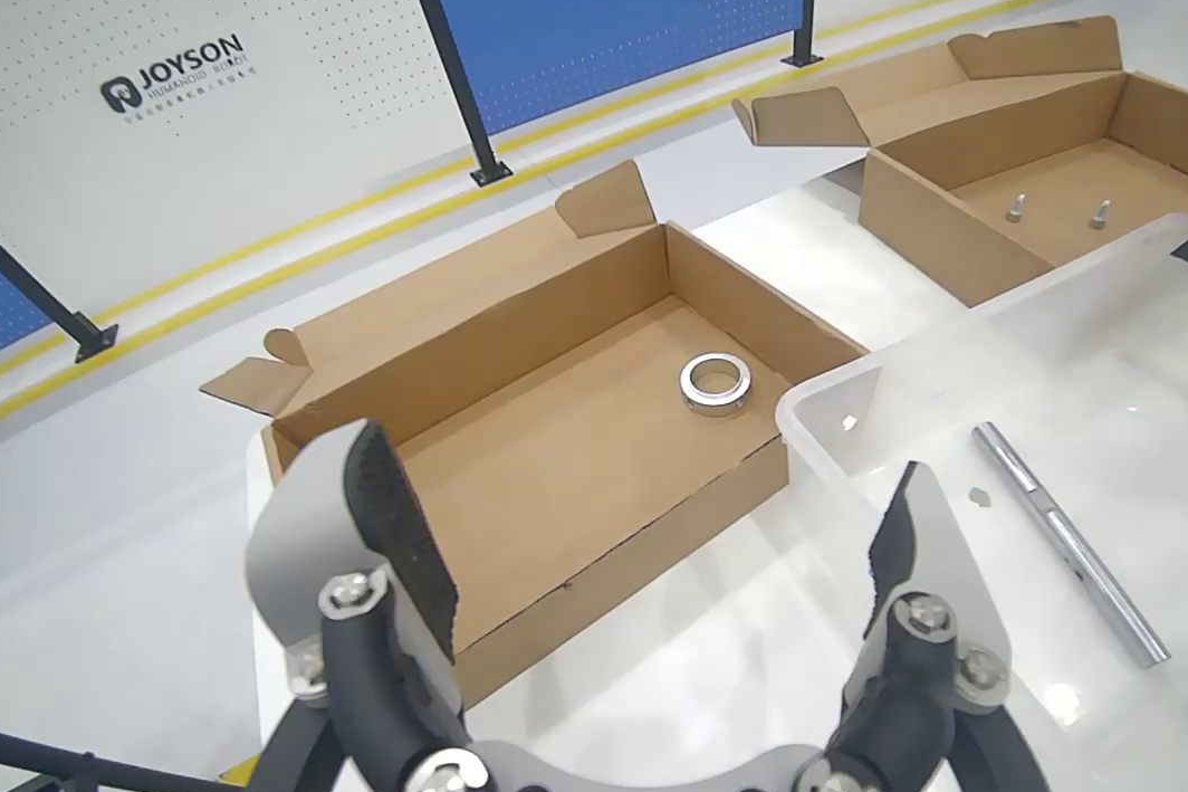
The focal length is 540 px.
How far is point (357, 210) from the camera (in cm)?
166.7
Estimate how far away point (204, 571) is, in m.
0.984
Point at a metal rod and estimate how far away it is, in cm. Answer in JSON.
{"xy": [1066, 543], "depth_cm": 27.5}
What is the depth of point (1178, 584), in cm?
25.8
